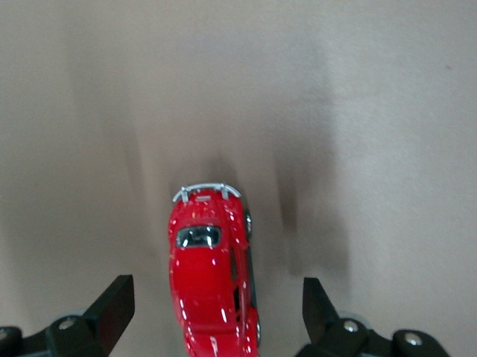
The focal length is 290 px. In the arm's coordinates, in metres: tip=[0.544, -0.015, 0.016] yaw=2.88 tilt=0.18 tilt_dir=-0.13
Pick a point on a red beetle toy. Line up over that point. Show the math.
Red beetle toy: pixel (211, 276)
Where the gripper would land: (221, 284)
Gap right in the picture ≈ -0.001 m
Gap up in the picture ≈ 0.014 m
Picture right, in the arm's axes = (cos(yaw), sin(yaw)) = (cos(2.88), sin(2.88)) = (-0.966, 0.259)
Picture up, in the arm's axes = (-sin(yaw), cos(yaw)) = (-0.259, -0.966)
Move = gap right * picture right + gap up * picture up = -0.001 * (-0.966, 0.259) + 0.014 * (-0.259, -0.966) = (-0.003, -0.014) m
Goal = tip + move = (0.544, -0.015) + (-0.003, -0.014) = (0.541, -0.029) m
Distance to move = sqrt((-0.003)^2 + (-0.014)^2) = 0.014 m
Already lined up (within 0.02 m)? 0.014 < 0.02, so yes
